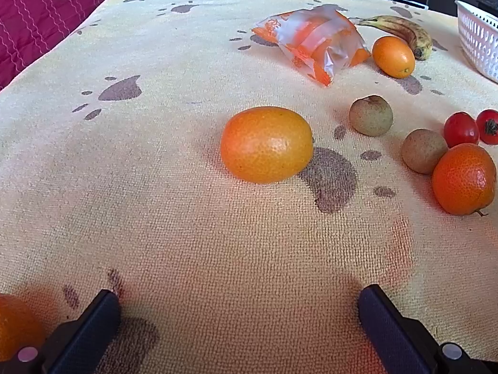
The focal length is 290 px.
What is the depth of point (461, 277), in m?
0.110
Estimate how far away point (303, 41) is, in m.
0.200
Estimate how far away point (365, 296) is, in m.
0.101
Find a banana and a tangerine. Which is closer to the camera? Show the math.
Banana: at (411, 32), depth ≈ 26.3 cm
Tangerine: at (268, 144), depth ≈ 12.7 cm
Depths: 12.7 < 26.3
Closer: tangerine
